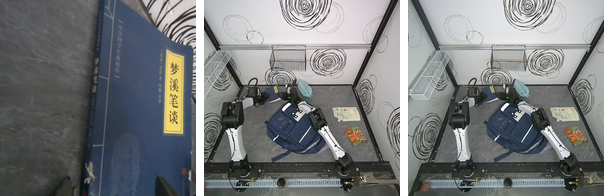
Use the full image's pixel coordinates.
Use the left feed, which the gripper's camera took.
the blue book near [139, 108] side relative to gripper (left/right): Right
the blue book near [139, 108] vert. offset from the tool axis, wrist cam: Up: 1 in
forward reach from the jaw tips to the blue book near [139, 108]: 2 in
